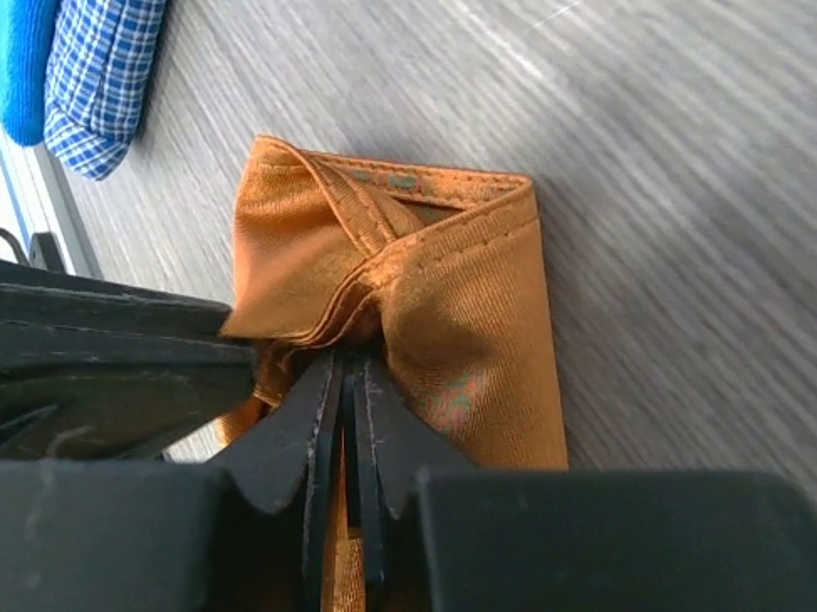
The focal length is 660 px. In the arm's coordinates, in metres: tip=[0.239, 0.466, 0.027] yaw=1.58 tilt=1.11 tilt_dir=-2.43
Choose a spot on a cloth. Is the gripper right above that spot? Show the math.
Cloth: pixel (111, 12)
Where the gripper would land: (345, 371)
Error right in the image ≈ -0.112 m
Error up in the image ≈ 0.101 m
Image right, in the arm's axes = (cos(yaw), sin(yaw)) = (cos(1.58), sin(1.58)) = (-0.009, 1.000)
Image up, in the arm's axes = (-sin(yaw), cos(yaw)) = (-1.000, -0.009)
Move = error right × image right + error up × image up = -0.112 × (-0.009, 1.000) + 0.101 × (-1.000, -0.009) = (-0.100, -0.113) m
Target = tip + move = (0.239, 0.466) + (-0.100, -0.113) = (0.139, 0.353) m
Length of the move = √((-0.100)² + (-0.113)²) = 0.151 m
Lined up (within 0.02 m)? 0.151 ≥ 0.02, so no
